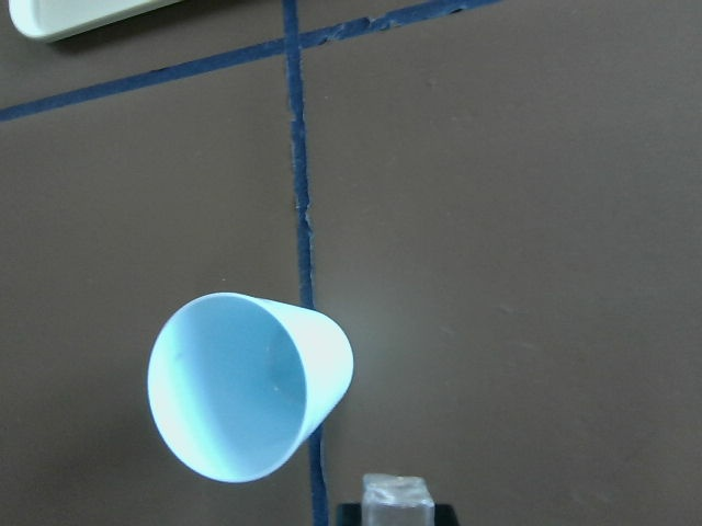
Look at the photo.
The depth of the spot at (231, 402) is 231 millimetres.
The range from the camera to the spot at (359, 155) is 279 millimetres.
From the viewpoint of this photo, the spot at (123, 227) is 328 millimetres away.
The spot at (644, 113) sits 234 millimetres from the camera.
Between the spot at (6, 308) and the spot at (436, 349), the one lying at greater depth is the spot at (6, 308).
The spot at (504, 48) lies at roughly 257 millimetres from the camera.
Measured point to point, the spot at (436, 349) and the spot at (359, 155) are 112 millimetres apart.
